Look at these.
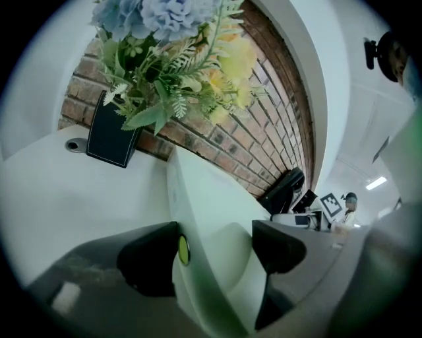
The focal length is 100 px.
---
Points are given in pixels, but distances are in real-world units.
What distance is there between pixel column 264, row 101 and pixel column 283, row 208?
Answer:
Straight line: 59.3 cm.
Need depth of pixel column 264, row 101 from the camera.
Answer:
About 31.4 cm from the camera.
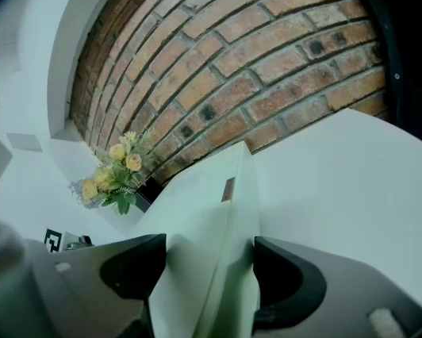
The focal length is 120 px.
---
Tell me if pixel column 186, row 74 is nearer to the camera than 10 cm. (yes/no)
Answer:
no
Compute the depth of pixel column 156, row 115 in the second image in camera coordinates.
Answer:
Somewhere near 30.9 cm.
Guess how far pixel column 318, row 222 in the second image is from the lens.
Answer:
Its depth is about 10.9 cm.
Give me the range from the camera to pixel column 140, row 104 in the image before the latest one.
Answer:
I'd say 7.7 cm.
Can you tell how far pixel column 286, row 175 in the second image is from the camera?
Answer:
It's roughly 19.2 cm from the lens.
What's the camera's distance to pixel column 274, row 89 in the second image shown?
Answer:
The depth is 21.3 cm.
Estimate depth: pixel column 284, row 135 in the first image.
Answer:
Approximately 46.1 cm.
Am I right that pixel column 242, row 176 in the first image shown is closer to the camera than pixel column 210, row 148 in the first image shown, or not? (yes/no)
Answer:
no
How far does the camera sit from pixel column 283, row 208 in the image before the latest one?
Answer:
Approximately 52.5 cm.
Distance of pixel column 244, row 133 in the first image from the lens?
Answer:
Its depth is about 35.4 cm.
